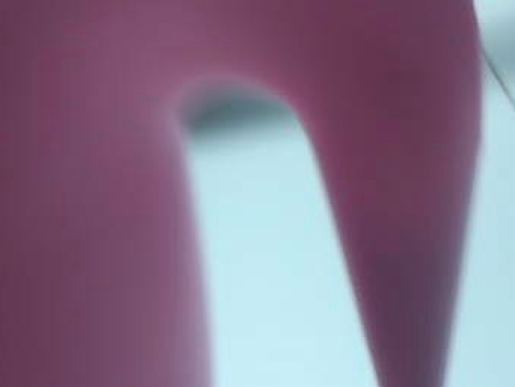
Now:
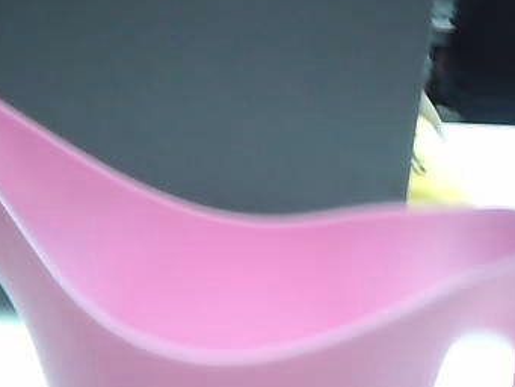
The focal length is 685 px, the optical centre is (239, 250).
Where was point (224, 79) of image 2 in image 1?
out of view
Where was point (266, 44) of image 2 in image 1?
out of view
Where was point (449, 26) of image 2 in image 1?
out of view
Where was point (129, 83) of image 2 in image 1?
out of view
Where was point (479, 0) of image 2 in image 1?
out of view
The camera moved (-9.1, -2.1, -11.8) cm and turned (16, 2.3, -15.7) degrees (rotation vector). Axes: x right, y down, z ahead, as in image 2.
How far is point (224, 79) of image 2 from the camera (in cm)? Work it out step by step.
In image 1: out of view, so can't triangulate
Depth by eye ~ 59.3 cm
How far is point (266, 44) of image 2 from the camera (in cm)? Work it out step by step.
In image 1: out of view, so can't triangulate
Depth by eye ~ 57.9 cm
